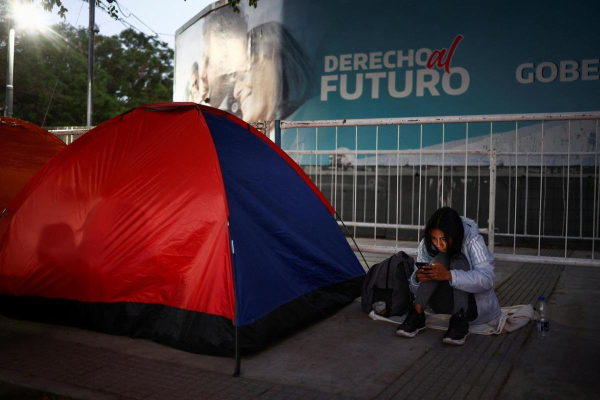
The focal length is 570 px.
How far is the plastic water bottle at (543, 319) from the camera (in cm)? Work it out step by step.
Endpoints: (542, 296), (543, 336)
True span ~ 31.1 cm
Span in pixels = sqrt((543 - 542)**2 + (336 - 296)**2) = 40 px
Depth = focal length * true span / span in pixels = 570 * 31.1 / 40 = 443.2 cm
